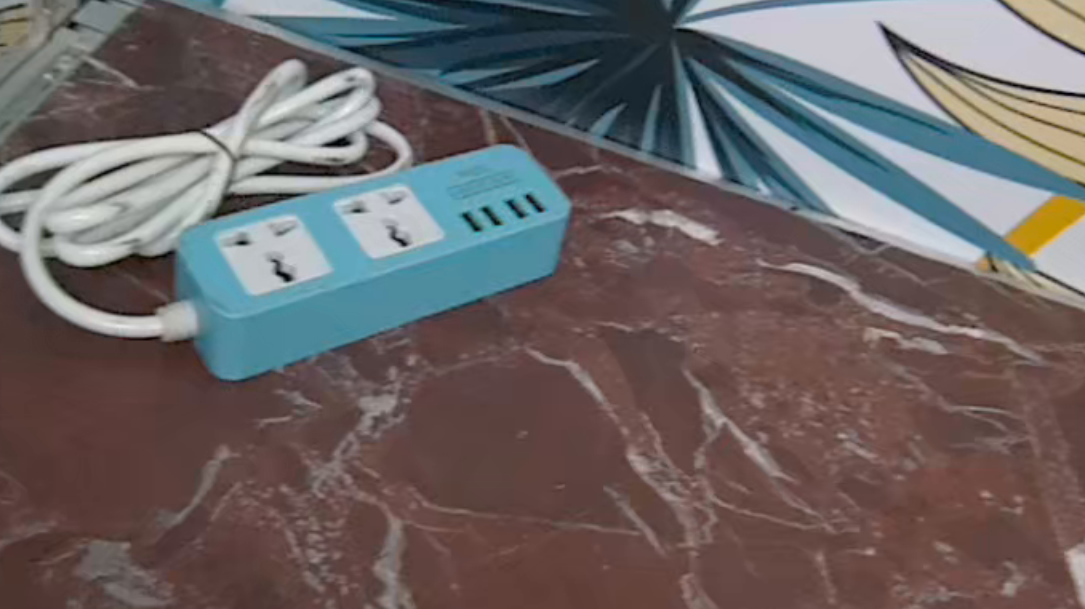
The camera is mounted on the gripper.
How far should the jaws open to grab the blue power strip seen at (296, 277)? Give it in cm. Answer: I'd put it at 5.5 cm.
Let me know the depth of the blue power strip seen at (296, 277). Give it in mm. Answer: The blue power strip seen at (296, 277) sits about 393 mm away.
